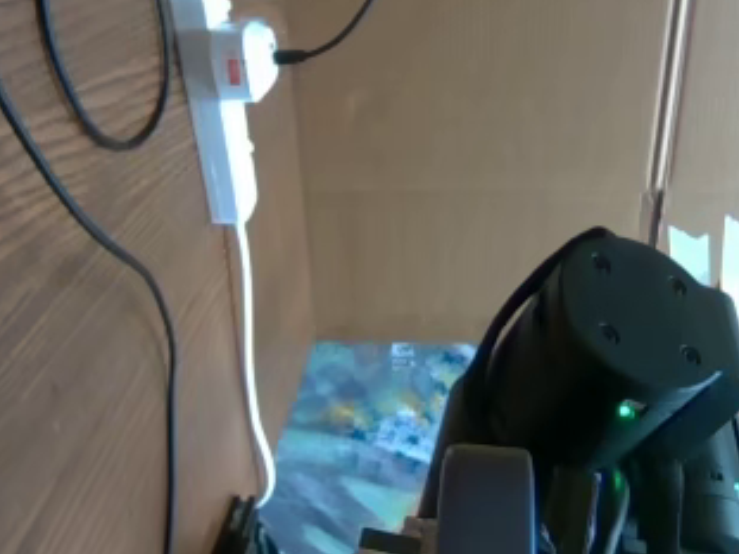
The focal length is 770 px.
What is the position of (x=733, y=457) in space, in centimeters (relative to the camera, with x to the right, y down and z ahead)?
(14.0, 6.9, 28.2)

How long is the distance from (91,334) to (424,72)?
1.896 ft

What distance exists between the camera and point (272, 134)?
2.656 feet

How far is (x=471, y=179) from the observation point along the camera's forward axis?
36.79 inches

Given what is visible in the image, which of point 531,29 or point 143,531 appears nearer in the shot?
point 143,531

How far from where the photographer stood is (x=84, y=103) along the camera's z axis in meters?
0.423

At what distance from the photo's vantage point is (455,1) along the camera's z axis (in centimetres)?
86.1

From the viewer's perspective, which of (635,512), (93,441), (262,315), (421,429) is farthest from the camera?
(421,429)

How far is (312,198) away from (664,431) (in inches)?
29.99

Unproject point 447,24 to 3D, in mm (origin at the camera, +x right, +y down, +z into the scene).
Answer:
(89, -277, 872)

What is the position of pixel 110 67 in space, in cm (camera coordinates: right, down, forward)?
(-14.3, -11.6, 45.2)

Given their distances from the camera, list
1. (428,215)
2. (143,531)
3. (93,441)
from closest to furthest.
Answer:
(93,441), (143,531), (428,215)

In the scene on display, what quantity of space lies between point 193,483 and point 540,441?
1.288ft

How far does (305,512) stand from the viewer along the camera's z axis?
1.187m

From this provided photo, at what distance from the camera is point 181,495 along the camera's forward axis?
1.796 ft

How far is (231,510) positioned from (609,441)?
0.493 meters

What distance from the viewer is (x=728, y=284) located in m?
0.960

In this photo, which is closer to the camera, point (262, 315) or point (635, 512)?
point (635, 512)

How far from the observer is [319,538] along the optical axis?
3.945ft

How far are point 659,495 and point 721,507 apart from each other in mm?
28

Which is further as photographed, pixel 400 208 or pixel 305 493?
pixel 305 493

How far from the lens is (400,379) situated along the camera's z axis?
1089 mm

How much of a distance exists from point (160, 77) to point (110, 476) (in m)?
0.254
